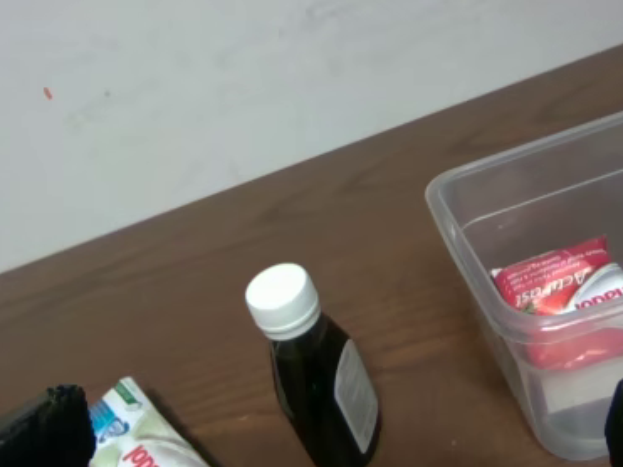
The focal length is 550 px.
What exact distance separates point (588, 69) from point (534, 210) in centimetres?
35.5

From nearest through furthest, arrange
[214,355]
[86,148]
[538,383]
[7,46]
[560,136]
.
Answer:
[538,383] < [560,136] < [214,355] < [7,46] < [86,148]

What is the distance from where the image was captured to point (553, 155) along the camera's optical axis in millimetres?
293

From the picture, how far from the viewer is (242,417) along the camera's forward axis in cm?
34.3

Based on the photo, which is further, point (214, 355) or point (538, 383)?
point (214, 355)

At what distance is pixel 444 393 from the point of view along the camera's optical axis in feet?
1.00

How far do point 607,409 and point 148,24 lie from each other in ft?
1.66

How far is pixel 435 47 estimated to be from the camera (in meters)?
0.57

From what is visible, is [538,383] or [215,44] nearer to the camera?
[538,383]

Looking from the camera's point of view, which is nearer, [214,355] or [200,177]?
[214,355]

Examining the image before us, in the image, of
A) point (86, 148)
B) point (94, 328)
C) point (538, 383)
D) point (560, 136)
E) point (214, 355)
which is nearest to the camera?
point (538, 383)

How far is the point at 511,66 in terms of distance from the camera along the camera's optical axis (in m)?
0.59

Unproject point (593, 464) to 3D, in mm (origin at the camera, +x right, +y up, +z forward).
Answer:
(128, -105, 243)

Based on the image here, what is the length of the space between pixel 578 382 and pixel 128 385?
0.27m

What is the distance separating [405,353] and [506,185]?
0.12m

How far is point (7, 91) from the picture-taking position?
0.56 metres

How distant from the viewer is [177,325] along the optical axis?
44.6cm

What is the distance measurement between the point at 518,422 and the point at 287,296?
13.9cm

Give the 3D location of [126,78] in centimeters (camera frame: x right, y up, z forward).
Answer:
(-18.7, 15.8, 55.8)

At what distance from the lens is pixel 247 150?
0.61 metres

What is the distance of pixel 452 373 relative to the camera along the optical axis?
31.3cm

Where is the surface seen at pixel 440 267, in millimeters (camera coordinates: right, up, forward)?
(94, -25, 393)

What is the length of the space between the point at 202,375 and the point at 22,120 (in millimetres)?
359
